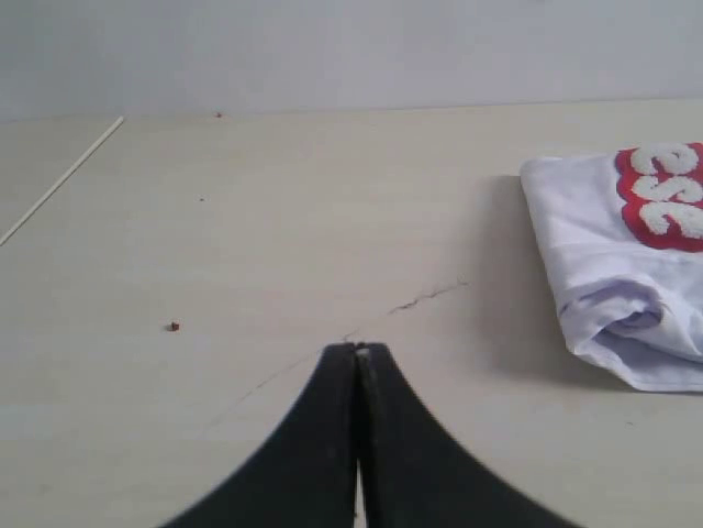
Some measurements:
**Question:** Camera distance of the spot at (677,218)?
**Answer:** 38.7 centimetres

**Question:** what is distance of the spot at (590,406) to the camera
**Answer:** 30.4 centimetres

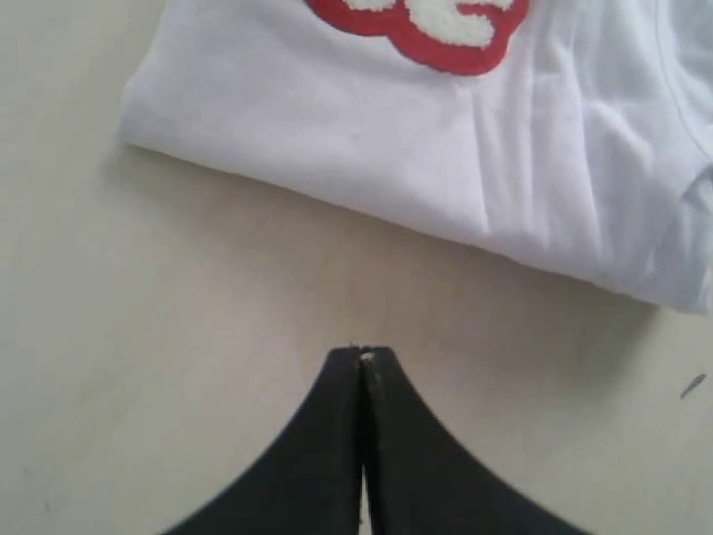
**Question:** Camera distance of the spot at (333,260)?
**Answer:** 23.4 centimetres

**Question:** what is distance of the spot at (272,474) to the camera
**Answer:** 7.1 centimetres

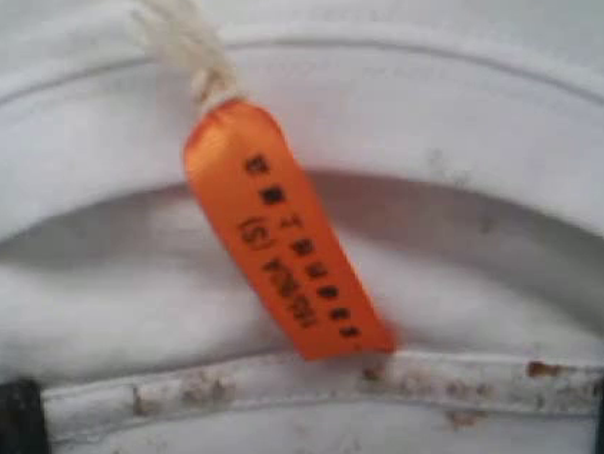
**Question:** Camera distance of the spot at (37,248)?
**Answer:** 9.5 centimetres

**Question:** what is distance of the spot at (254,434) to the camera
**Answer:** 11.2 centimetres

